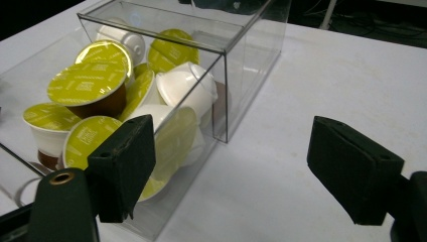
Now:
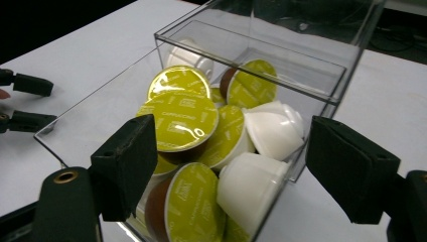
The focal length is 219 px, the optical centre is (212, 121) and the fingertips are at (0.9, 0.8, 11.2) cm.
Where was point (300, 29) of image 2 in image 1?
[235, 8]
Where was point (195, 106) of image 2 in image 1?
[106, 69]
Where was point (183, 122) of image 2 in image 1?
[92, 82]
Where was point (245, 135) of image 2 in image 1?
[155, 92]
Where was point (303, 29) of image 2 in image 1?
[237, 8]
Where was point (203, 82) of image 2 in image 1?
[125, 53]
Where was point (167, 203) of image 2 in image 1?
[66, 143]
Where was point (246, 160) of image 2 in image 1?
[148, 110]
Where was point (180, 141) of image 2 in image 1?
[86, 96]
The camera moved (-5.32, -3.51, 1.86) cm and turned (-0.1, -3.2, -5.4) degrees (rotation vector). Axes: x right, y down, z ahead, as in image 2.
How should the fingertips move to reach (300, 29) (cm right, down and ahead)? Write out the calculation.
Match in image 1: (235, 8)
Lens distortion: small
With the camera's turn undone = (235, 8) rotated by (0.1, 3.2, 5.4) degrees = (258, 10)
Shift in x = 258 - 300 = -42 px
Pixels from centre = 258 - 212 = 46 px
Depth = (focal length × move right - pixels from centre × move ahead) / shift = (219 × (-5.32) - 46 × 1.86) / (-42) = (-1165.08 - 85.56) / (-42) = -1250.64 / (-42) = 29.8 cm
Right of the camera = (x - centre x) × depth / focal length = (300 - 212) × 29.8 / 219 = 12.0 cm
Down from the camera = (y - centre y) × depth / focal length = (29 - 121) × 29.8 / 219 = -12.5 cm
From the fingertips = (right, down, depth) - fingertips = (12.0, -12.5, 29.8) - (0.9, 0.8, 11.2) = (11.1, -13.3, 18.6) cm
Between the fingers? no
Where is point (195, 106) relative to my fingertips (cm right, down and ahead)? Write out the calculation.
Match in image 1: (106, 69)
Lens distortion: small
With the camera's turn undone = (106, 69) rotated by (0.1, 3.2, 5.4) degrees = (126, 61)
Shift in x = 126 - 195 = -69 px
Pixels from centre = 126 - 212 = -86 px
Depth = (focal length × move right - pixels from centre × move ahead) / shift = (219 × (-5.32) - (-86) × 1.86) / (-69) = (-1165.08 - (-159.96)) / (-69) = -1005.12 / (-69) = 14.6 cm
Right of the camera = (x - centre x) × depth / focal length = (195 - 212) × 14.6 / 219 = -1.1 cm
Down from the camera = (y - centre y) × depth / focal length = (106 - 121) × 14.6 / 219 = -1.0 cm
From the fingertips = (right, down, depth) - fingertips = (-1.1, -1.0, 14.6) - (0.9, 0.8, 11.2) = (-2.0, -1.8, 3.4) cm
Between the fingers? no
